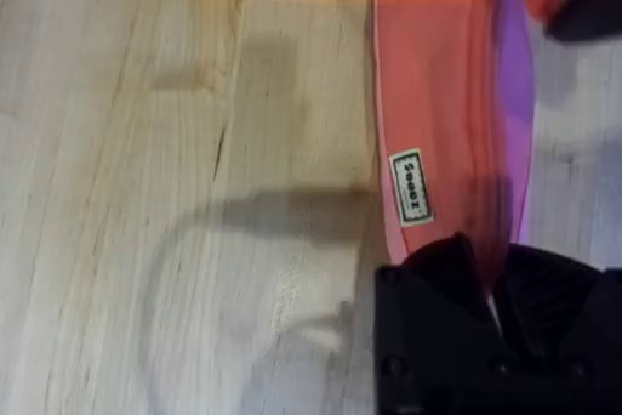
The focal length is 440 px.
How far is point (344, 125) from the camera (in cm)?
26.4
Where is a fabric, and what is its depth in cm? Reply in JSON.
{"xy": [454, 91], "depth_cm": 18.0}
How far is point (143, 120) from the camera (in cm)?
25.9
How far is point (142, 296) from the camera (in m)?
0.250
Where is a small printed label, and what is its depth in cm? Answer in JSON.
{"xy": [416, 214], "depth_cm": 20.2}
